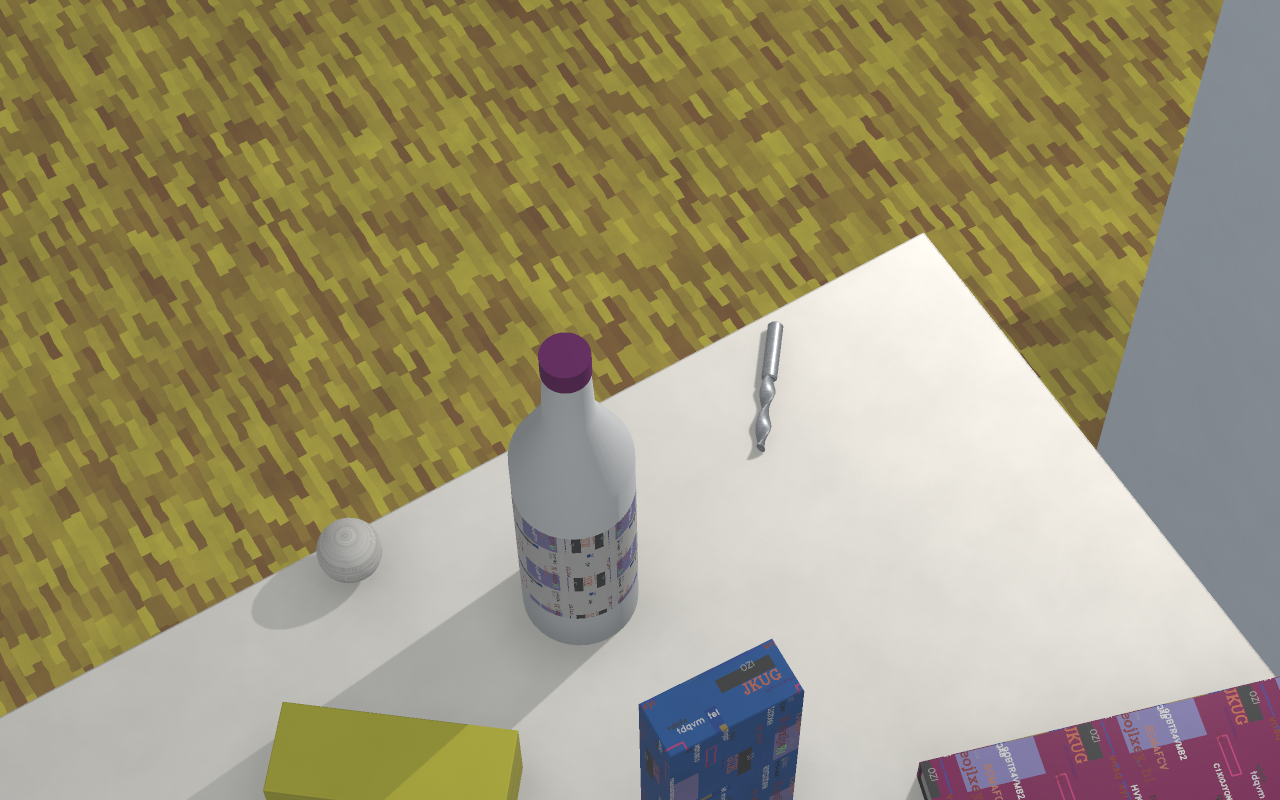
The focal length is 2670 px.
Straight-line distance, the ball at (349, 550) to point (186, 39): 1.35m.
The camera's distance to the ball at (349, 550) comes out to 1.72m.
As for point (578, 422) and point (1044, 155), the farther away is point (1044, 155).
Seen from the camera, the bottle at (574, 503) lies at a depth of 1.57m.
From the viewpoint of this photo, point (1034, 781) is 1.66m away.
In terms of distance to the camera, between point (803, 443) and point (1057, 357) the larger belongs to point (1057, 357).
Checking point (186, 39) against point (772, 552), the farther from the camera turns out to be point (186, 39).
